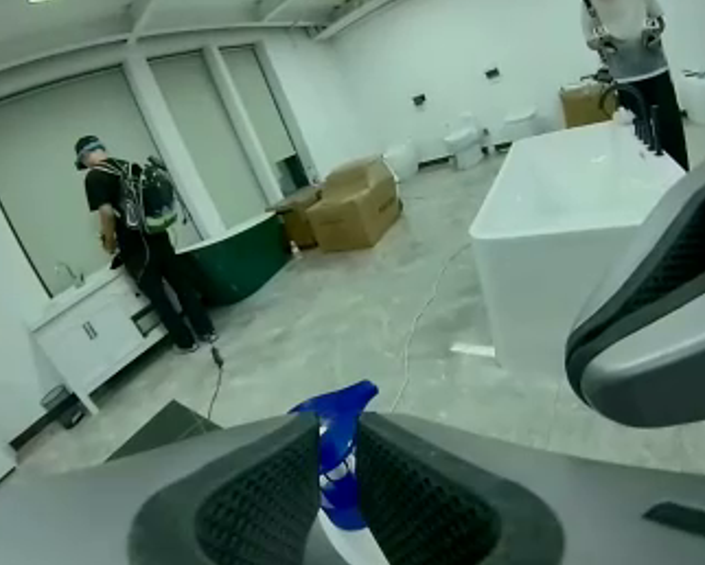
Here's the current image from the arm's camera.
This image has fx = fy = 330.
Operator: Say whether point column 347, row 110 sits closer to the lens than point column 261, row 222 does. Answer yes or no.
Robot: no
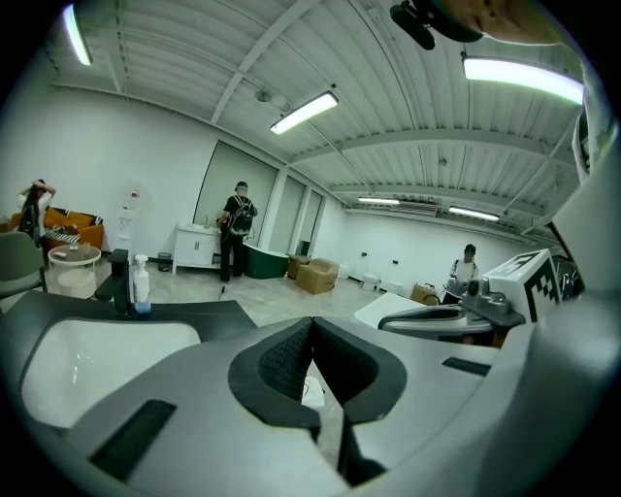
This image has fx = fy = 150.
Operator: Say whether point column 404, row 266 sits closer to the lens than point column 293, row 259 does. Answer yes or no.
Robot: no
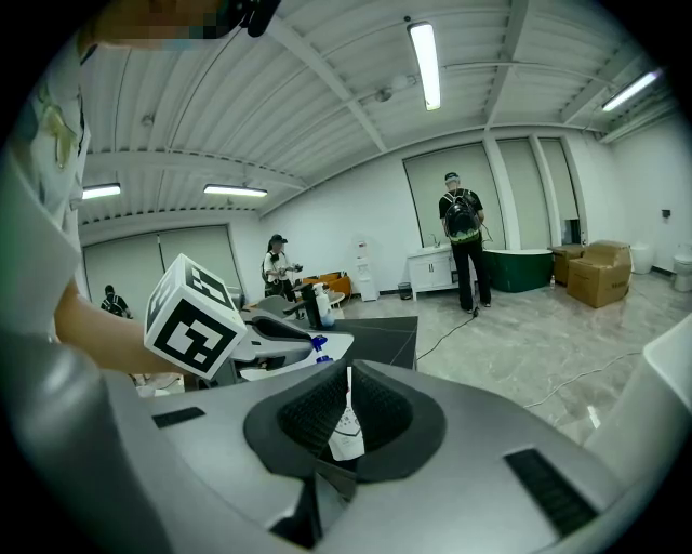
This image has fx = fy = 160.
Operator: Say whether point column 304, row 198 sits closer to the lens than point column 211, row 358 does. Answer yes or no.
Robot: no
